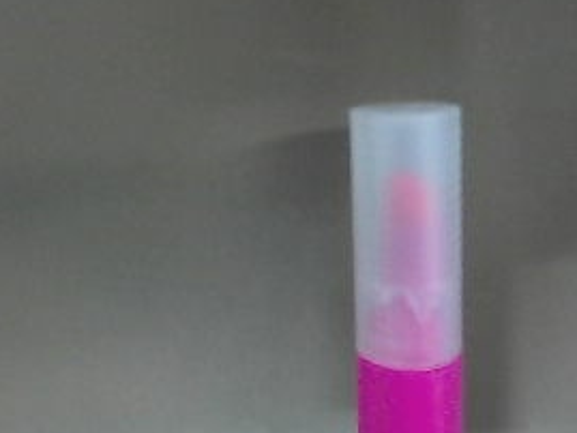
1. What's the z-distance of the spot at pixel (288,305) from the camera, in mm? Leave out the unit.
164
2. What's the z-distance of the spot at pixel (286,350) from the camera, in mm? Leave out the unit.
166
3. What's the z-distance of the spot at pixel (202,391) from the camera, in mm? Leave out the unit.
171
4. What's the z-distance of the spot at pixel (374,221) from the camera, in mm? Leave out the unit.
144
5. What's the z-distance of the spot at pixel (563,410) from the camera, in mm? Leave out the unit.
161
